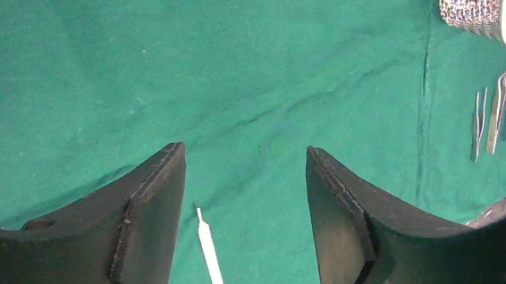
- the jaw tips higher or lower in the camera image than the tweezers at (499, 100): Lower.
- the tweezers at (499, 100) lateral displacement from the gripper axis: Right by 31 centimetres.
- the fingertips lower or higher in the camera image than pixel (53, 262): Higher.
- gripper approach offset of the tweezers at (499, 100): 22 centimetres.
